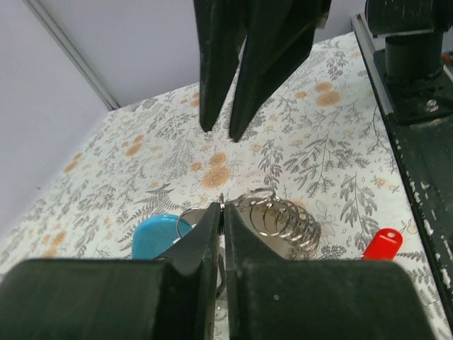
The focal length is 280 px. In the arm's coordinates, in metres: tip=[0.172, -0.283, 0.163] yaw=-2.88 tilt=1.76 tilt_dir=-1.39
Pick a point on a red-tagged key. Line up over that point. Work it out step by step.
Red-tagged key: at (384, 246)
Going straight down, the gripper lands at: (290, 320)
Gap right in the picture ~ 0.097 m
Gap up in the picture ~ 0.044 m
Picture right, in the arm's axes = (cos(yaw), sin(yaw)) = (cos(-2.88), sin(-2.88)) = (-0.966, -0.259)
Picture up, in the arm's axes = (-sin(yaw), cos(yaw)) = (0.259, -0.966)
Move = gap right * picture right + gap up * picture up = 0.097 * (-0.966, -0.259) + 0.044 * (0.259, -0.966) = (-0.082, -0.068) m
Target = tip + move = (0.172, -0.283) + (-0.082, -0.068) = (0.090, -0.351) m
Distance to move = sqrt((-0.082)**2 + (-0.068)**2) = 0.107 m
Lined up before the move (within 0.02 m)? 0.107 >= 0.02, so no
